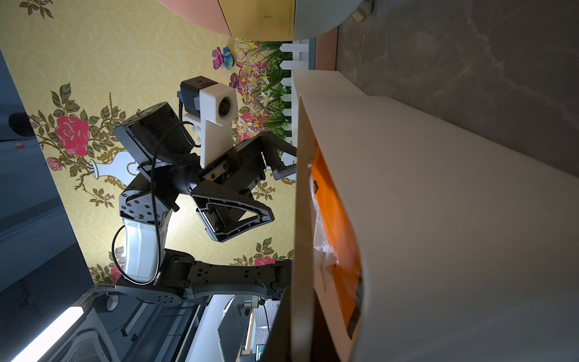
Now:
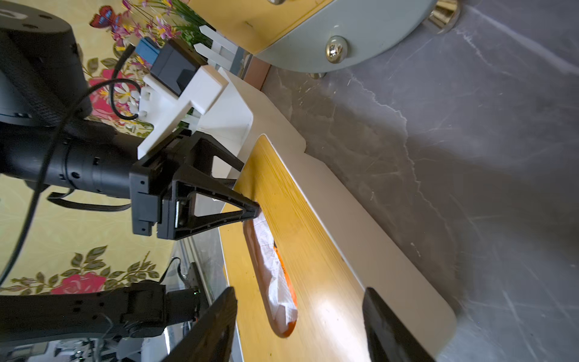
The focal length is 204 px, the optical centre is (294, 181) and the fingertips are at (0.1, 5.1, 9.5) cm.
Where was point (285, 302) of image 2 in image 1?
[323, 245]
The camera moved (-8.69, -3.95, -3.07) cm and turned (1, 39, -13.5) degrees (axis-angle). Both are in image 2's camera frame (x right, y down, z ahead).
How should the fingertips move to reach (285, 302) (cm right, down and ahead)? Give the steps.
In image 1: (323, 245)
Lens distortion: small
Without the rotation = (323, 245) rotated by (-1, -39, 13.5) degrees = (152, 248)
Parallax in x = 152 - 285 = -133 px
Pixels from centre = 152 - 294 = -142 px
Depth = (focal length * move right - pixels from centre * move ahead) / parallax = (204 * (-8.69) - (-142) * (-3.07)) / (-133) = (-1772.76 - 435.94) / (-133) = -2208.7 / (-133) = 16.6 cm
Right of the camera: about -0.7 cm
Down from the camera: about 9.2 cm
From the fingertips = (right, down, depth) - fingertips = (-0.7, 9.2, 16.6) - (0.1, 5.1, 9.5) = (-0.8, 4.1, 7.1) cm
If I closed now, would that point be between the fingertips? no
